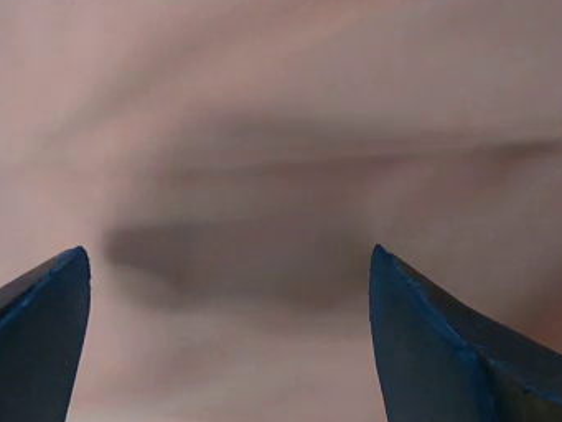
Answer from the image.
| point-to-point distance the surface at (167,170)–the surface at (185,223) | 1.4 centimetres. |
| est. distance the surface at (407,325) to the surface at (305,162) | 4.8 centimetres. |
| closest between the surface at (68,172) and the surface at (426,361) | The surface at (426,361). |
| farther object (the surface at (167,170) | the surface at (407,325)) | The surface at (167,170). |
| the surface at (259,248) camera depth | 15.6 centimetres. |
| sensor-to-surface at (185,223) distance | 15.5 centimetres. |
